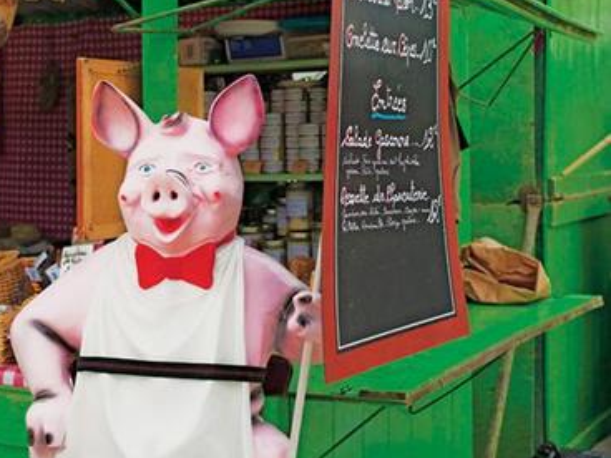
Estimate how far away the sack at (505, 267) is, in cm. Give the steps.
Endpoints: (462, 278), (549, 278)
Real size ≈ 37.5 cm
Size in pixels = 549 - 462 = 87 px
Focal length ≈ 1160 px
Distance = focal length × real size / size in pixels = 1160 × 37.5 / 87 = 500.0 cm
